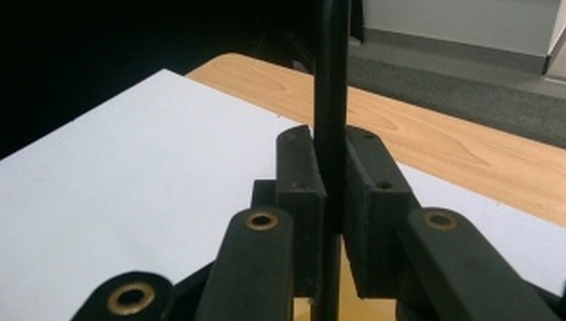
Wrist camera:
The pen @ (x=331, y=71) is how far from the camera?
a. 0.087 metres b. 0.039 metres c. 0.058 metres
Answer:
a. 0.087 metres
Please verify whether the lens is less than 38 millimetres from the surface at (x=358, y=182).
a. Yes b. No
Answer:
b. No
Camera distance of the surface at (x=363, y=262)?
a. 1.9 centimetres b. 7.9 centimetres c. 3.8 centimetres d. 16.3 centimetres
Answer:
b. 7.9 centimetres
